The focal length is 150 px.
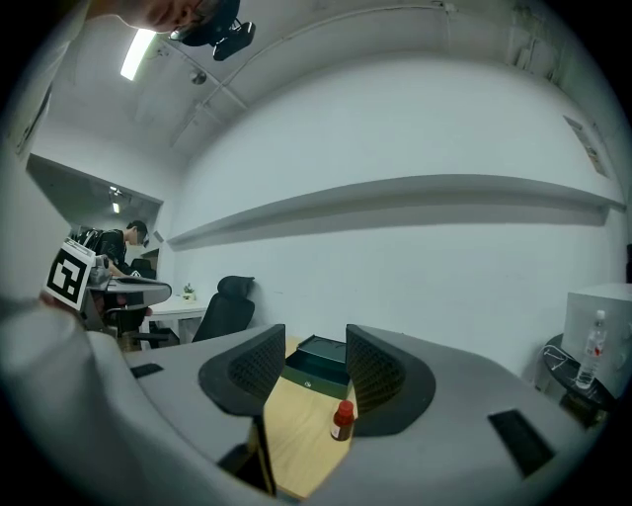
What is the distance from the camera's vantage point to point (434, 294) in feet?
1.765

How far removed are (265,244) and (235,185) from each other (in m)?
0.545

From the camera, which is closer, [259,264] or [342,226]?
[342,226]

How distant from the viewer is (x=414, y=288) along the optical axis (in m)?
0.581

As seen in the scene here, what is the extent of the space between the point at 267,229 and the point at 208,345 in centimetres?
100.7

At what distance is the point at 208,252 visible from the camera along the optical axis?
1.331 meters

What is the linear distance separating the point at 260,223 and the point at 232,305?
595mm

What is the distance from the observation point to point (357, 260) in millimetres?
712

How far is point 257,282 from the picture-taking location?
0.964m

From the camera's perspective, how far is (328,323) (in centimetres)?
71.1

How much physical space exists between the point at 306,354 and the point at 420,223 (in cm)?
75.4

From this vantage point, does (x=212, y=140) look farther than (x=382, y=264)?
Yes

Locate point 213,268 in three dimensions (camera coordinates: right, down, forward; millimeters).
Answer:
(-969, 175, 1241)

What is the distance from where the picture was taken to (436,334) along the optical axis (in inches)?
19.48

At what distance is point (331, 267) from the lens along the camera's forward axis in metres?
0.763

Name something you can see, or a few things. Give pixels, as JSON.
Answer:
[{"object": "small bottle", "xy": [342, 422]}]

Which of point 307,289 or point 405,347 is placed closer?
point 405,347

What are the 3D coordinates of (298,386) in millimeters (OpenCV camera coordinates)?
(-58, 446, 383)
